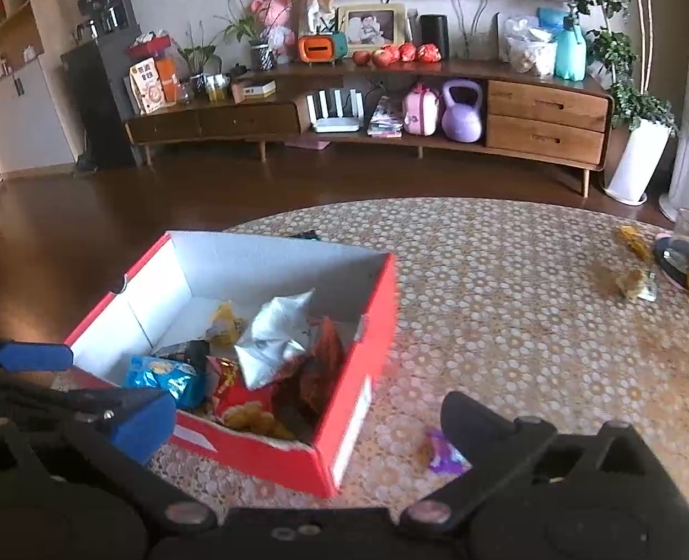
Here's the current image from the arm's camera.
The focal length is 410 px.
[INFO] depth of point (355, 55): 158 centimetres
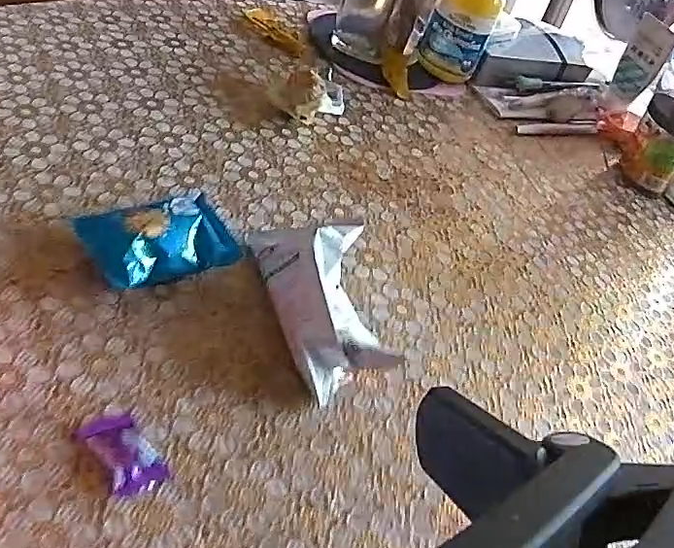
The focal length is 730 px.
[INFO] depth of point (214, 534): 32 centimetres
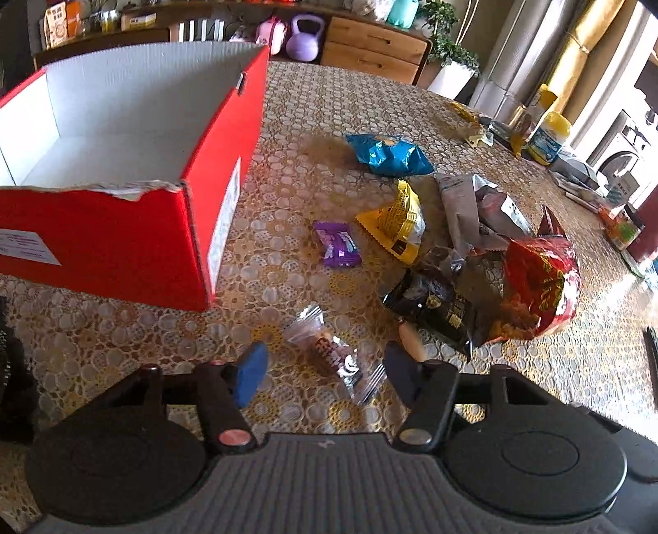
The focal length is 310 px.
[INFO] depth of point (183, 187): 10 centimetres
